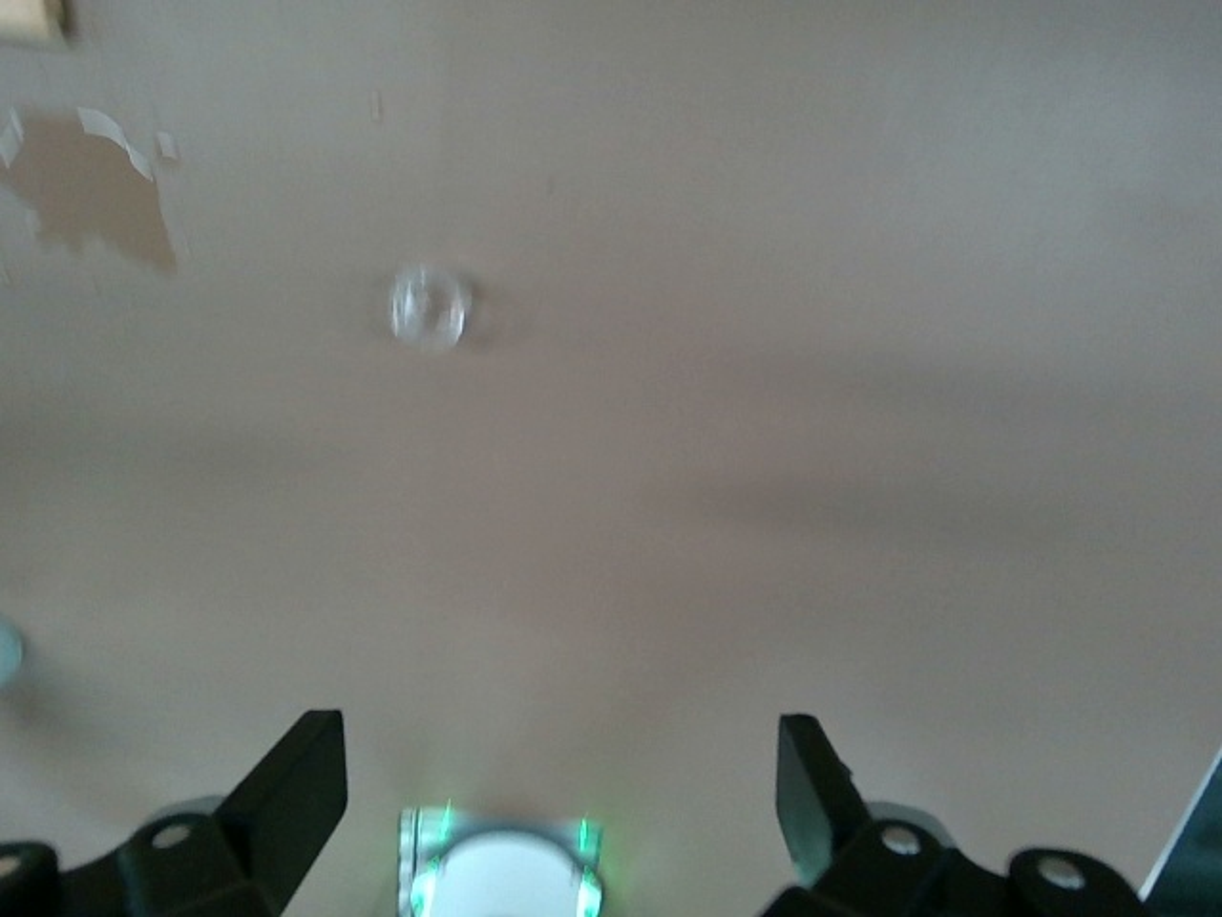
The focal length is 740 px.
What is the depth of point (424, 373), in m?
0.557
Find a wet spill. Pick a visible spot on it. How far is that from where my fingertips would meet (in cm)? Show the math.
Where the fingertips would meet: pixel (567, 730), depth ≈ 16.4 cm
Wet spill: pixel (86, 182), depth ≈ 50.2 cm
Forward = object depth − fingertip depth = 50.2 − 16.4 = 33.8 cm
Right of the fingertips ≈ -35.2 cm
Down from the fingertips ≈ -25.1 cm
Total distance = √(forward² + right² + down²) = √(33.8² + (-35.2)² + (-25.1)²) = 54.9 cm
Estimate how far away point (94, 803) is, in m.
0.699
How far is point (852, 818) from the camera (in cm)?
11.4
